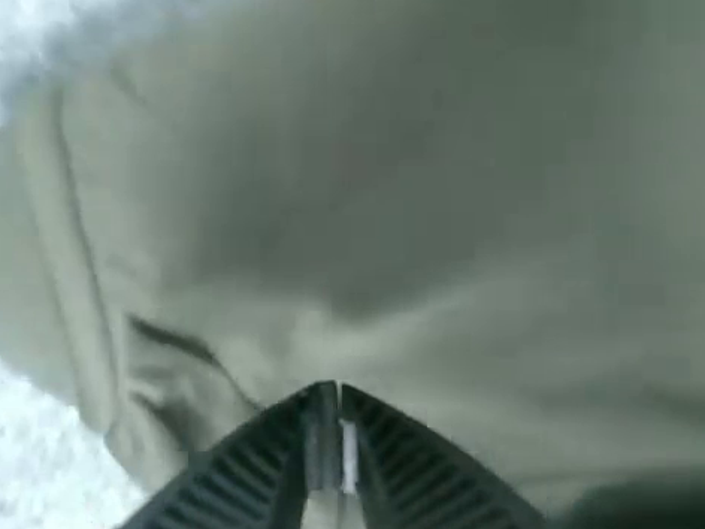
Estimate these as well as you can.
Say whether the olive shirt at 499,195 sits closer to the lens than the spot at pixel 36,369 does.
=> yes
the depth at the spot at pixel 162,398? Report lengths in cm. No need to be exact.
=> 14 cm
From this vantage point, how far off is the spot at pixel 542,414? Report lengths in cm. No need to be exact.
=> 14 cm
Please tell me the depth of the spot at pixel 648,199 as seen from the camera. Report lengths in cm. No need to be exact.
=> 13 cm
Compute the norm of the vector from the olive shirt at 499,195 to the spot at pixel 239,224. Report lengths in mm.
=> 51 mm
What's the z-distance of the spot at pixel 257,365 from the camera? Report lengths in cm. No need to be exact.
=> 14 cm
